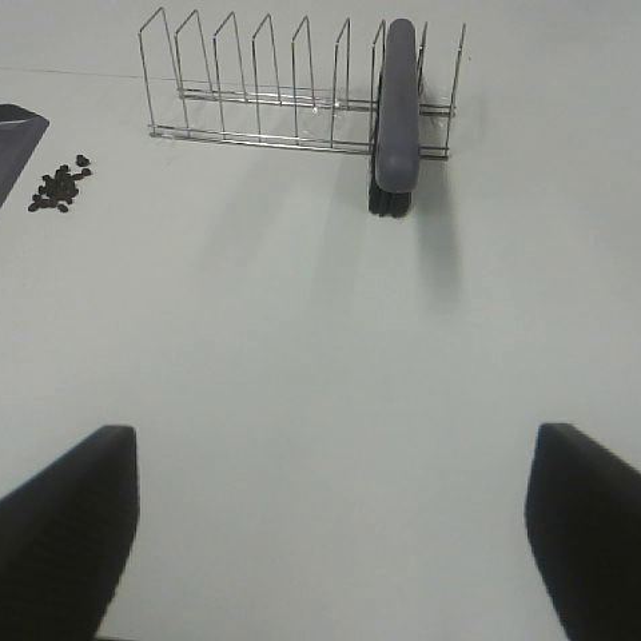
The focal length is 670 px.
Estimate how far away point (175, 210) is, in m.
0.592
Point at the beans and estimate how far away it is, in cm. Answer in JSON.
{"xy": [60, 186], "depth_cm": 61.7}
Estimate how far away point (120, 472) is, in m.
0.107
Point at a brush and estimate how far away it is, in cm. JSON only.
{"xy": [395, 127], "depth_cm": 42.9}
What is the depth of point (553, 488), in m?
0.107
